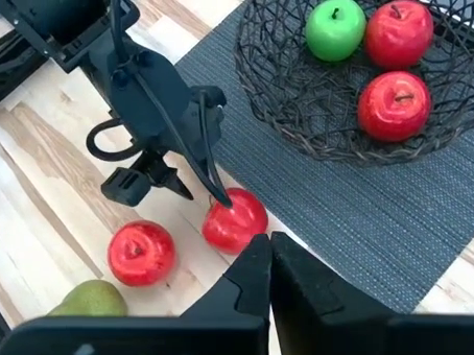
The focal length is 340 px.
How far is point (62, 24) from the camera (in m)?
0.28
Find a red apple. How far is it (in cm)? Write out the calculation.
Position in the image: (401, 27)
Edge pixels: (365, 34), (432, 34)
Span in the image = 432 − 365 = 67 px
Real span ≈ 8.1 cm
Distance from the camera = focal length × real span / span in the image = 340 × 8.1 / 67 = 41.1 cm
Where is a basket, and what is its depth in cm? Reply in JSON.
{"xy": [303, 90], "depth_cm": 50.5}
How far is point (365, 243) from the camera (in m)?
0.43
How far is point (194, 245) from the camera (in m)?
0.46
